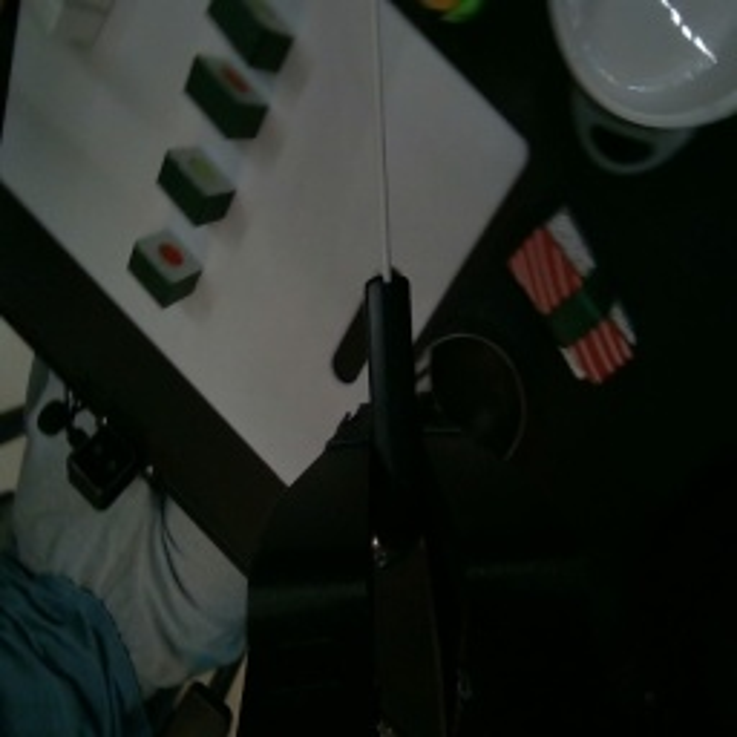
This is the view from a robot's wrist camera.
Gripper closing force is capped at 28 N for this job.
<question>Depth reading at the spot at (634, 159)? Give it in centimetres. No need to be exact. Tell me briefly.</question>
<answer>26 cm or so.</answer>
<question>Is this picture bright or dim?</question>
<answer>It is quite dim, with much of the lower right nearly black.</answer>
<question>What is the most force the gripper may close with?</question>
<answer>28 N</answer>
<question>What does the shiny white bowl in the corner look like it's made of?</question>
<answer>It looks like glossy ceramic or smooth plastic.</answer>
<question>I need to know which is nearer the camera, the spot at (692, 441) or the spot at (79, 133). Tell me briefly.</question>
<answer>The spot at (692, 441) is nearer.</answer>
<question>Relative to the camera, is the spot at (657, 53) farther off than the spot at (217, 182)?</question>
<answer>no</answer>
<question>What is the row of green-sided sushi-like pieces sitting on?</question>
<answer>A white board</answer>
